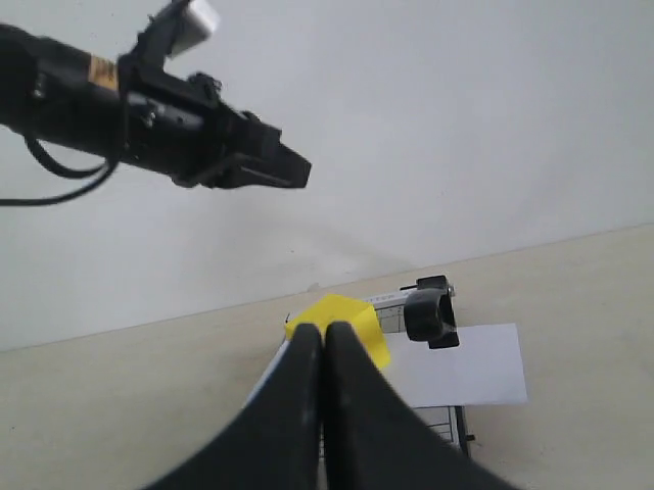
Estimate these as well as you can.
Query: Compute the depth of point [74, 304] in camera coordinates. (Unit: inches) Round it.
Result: 33 in
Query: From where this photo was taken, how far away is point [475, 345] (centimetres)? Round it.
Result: 44 cm
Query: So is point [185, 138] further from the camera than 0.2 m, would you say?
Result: yes
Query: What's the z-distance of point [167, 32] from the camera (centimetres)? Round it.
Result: 31 cm
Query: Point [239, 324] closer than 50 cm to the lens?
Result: no
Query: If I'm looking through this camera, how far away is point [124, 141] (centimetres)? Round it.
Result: 30 cm
